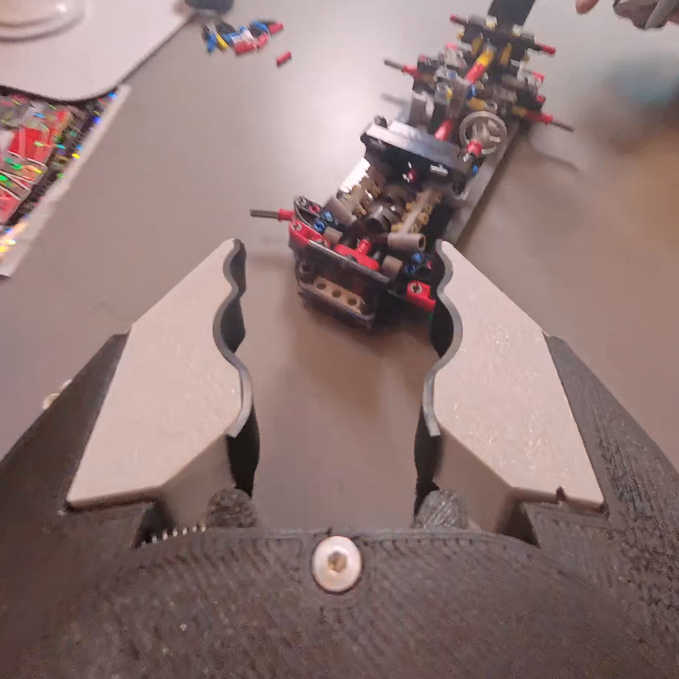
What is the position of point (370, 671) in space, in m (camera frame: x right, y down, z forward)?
(0.003, 0.033, 0.048)

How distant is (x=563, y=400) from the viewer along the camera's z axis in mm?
79

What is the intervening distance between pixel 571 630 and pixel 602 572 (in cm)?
1.2

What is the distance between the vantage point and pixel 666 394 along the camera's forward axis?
19.6 cm

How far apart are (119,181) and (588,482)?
10.37 inches

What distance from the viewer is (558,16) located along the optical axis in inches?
12.93

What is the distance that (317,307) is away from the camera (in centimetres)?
20.4

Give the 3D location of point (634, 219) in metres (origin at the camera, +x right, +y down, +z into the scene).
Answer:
(0.176, -0.075, 0.237)

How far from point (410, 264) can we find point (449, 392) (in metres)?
0.114

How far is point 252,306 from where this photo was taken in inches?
8.06

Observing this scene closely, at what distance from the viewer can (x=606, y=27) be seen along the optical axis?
32.4 cm

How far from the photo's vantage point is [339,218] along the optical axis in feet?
0.609

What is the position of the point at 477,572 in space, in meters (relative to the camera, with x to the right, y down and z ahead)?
(0.017, 0.027, 0.054)

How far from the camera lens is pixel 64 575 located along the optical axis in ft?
0.188

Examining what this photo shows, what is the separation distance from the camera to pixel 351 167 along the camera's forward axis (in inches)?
9.65

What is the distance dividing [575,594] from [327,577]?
0.029 m

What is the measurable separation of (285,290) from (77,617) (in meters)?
0.169
